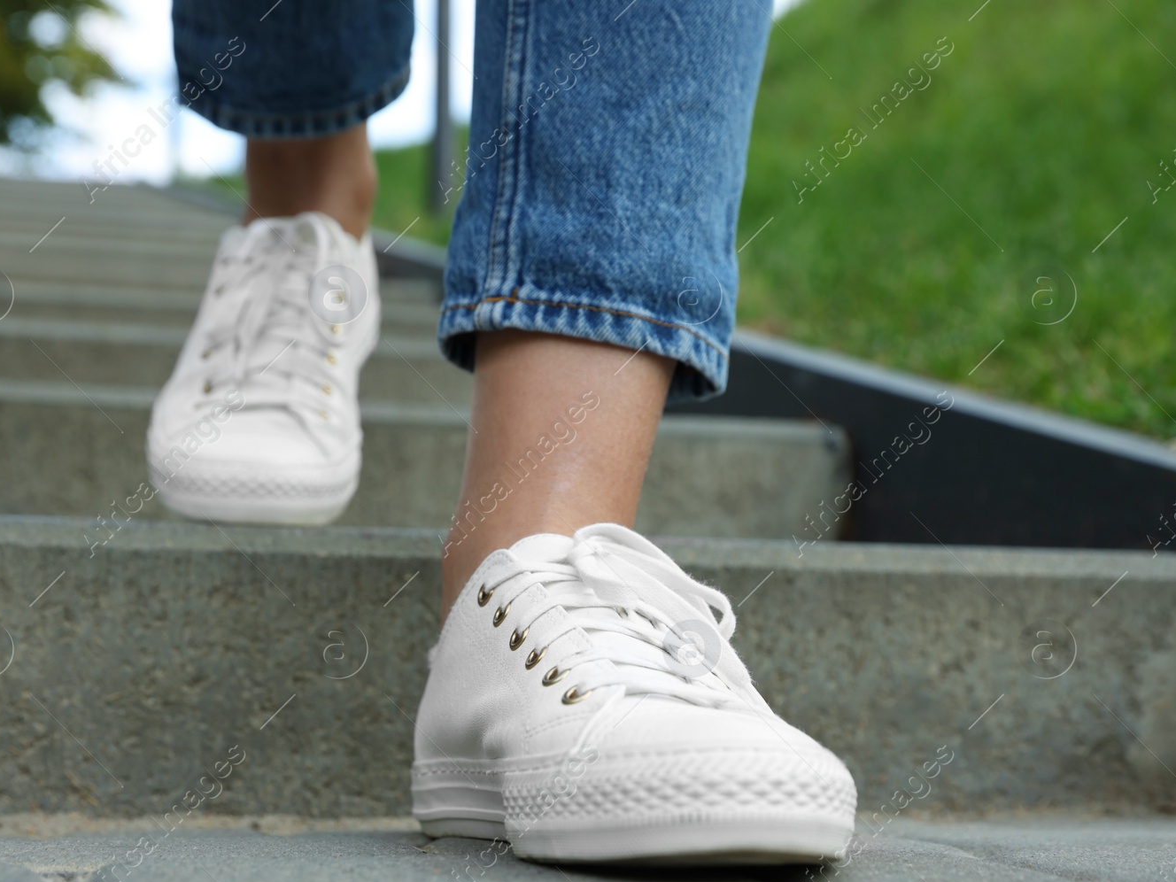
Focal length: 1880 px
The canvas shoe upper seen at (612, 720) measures 109 millimetres across.
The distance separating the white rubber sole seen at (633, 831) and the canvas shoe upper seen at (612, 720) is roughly 41 millimetres.
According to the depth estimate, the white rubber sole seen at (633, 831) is 607 millimetres from the camera.
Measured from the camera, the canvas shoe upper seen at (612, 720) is 632 millimetres away.
